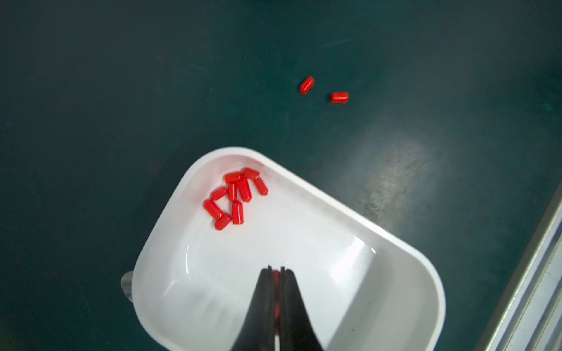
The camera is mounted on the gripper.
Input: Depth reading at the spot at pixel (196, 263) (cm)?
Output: 21.9cm
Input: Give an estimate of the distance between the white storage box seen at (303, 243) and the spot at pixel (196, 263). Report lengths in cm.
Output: 12.2cm
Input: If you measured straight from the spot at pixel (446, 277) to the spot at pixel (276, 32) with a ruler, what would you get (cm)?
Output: 33.8cm
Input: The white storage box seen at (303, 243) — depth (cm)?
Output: 22.3cm
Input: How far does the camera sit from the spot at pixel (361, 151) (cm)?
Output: 23.2cm
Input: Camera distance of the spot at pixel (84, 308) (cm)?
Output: 21.5cm
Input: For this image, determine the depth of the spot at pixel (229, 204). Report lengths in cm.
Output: 22.2cm
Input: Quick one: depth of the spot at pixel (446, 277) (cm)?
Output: 23.1cm
